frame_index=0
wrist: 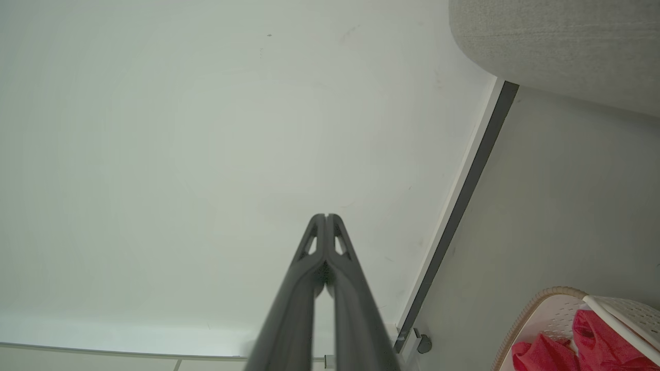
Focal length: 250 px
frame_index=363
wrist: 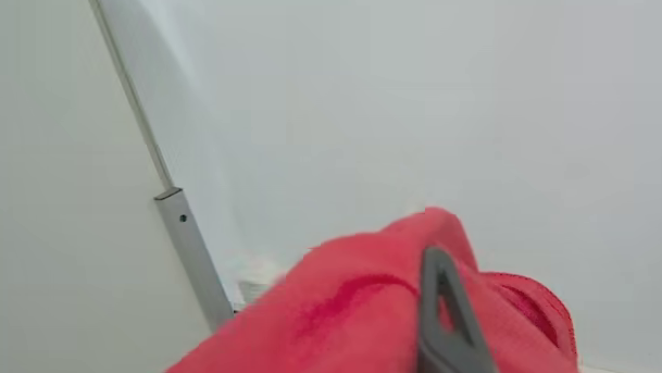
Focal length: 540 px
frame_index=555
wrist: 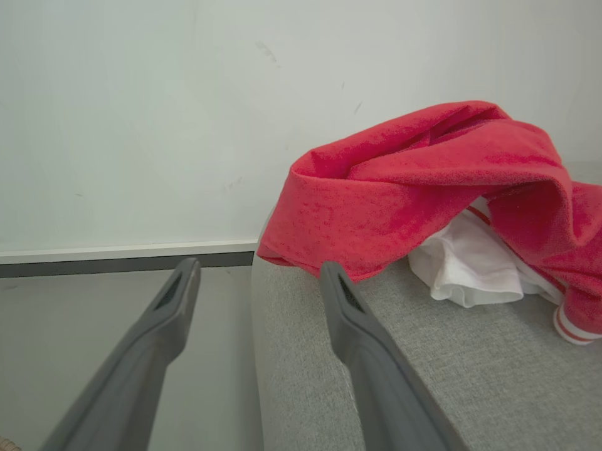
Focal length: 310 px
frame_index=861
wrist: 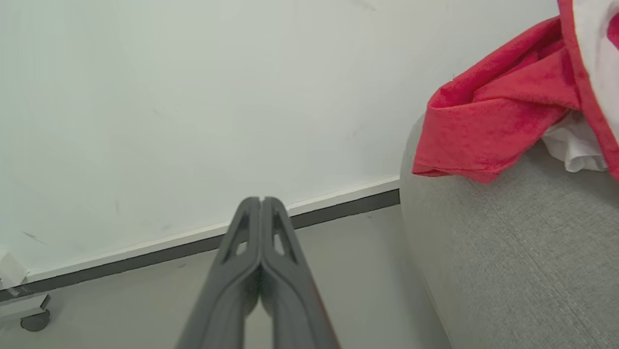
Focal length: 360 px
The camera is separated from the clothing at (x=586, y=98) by 23.6 centimeters.
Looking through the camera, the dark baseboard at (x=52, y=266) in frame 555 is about 58.4 centimeters away.
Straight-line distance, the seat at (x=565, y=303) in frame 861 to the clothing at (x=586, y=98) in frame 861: 12.6 centimeters.
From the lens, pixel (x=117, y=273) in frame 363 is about 80.0 centimeters away.
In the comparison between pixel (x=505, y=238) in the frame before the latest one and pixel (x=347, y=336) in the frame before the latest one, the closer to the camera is pixel (x=347, y=336) in the frame before the latest one.
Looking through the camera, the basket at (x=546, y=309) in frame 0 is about 37.4 centimeters away.
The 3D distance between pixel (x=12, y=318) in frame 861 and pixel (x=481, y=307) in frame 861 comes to 100.7 centimeters.
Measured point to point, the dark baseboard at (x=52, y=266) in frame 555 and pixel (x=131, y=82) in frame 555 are 42.8 centimeters apart.
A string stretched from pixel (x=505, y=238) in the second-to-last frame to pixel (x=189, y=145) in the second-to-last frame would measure 48.8 centimeters.
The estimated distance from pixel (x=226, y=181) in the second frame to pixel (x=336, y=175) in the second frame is 24.7 centimeters.
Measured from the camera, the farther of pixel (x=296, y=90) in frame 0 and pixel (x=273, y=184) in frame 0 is pixel (x=273, y=184) in frame 0.
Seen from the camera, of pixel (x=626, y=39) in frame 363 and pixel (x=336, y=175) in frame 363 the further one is pixel (x=336, y=175) in frame 363.
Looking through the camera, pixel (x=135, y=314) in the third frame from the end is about 81.5 centimeters away.
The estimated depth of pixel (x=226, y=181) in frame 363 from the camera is 99.7 centimeters.
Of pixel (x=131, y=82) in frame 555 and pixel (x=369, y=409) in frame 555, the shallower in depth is pixel (x=369, y=409) in frame 555.
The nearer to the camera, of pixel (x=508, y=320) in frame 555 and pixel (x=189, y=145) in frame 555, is pixel (x=508, y=320) in frame 555.
